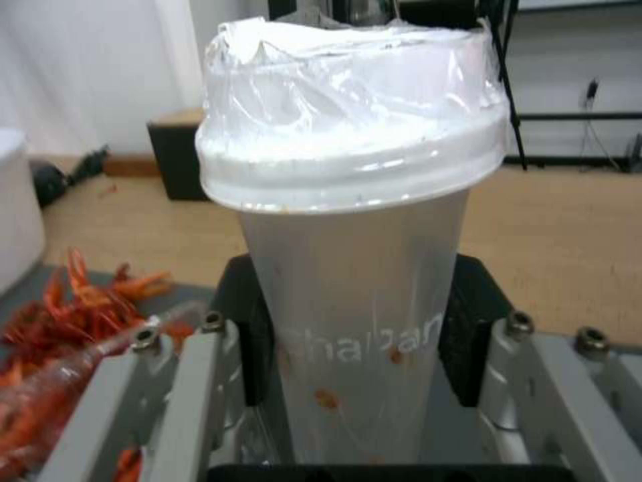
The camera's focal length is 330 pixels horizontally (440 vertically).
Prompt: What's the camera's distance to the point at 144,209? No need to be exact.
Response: approx. 0.42 meters

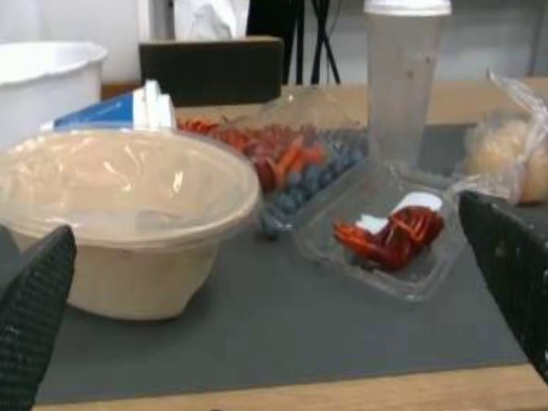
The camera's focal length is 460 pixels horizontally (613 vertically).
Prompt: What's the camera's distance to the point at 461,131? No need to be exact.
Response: approx. 0.66 meters

